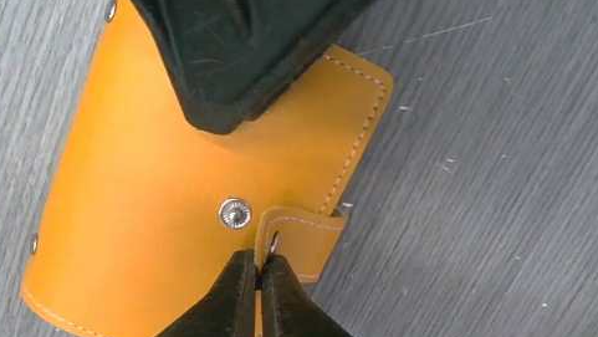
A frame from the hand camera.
What's the approach distance from the fingertips to the round metal stud located at x=235, y=212? Still 9 mm.
Sideways move to line up with the round metal stud located at x=235, y=212, please. Approximately 5 mm to the left.
